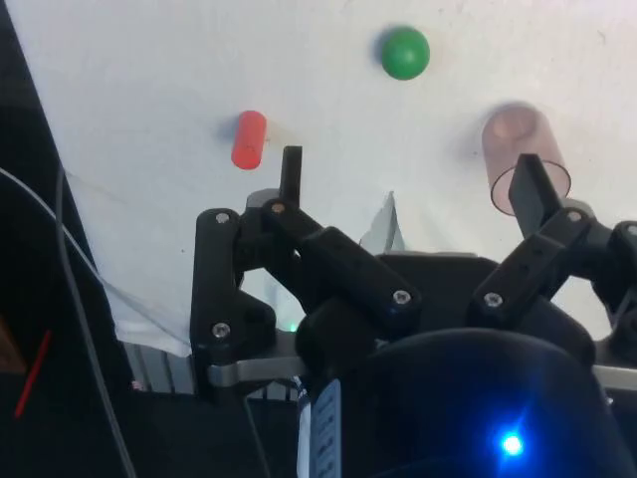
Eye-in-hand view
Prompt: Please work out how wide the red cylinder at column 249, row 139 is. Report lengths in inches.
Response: About 1.2 in.

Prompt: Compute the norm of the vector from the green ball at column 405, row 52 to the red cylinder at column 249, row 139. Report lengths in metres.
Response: About 0.167 m.

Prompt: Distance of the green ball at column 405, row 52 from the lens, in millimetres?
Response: About 518 mm.

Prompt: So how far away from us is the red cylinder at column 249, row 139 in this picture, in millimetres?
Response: About 583 mm.

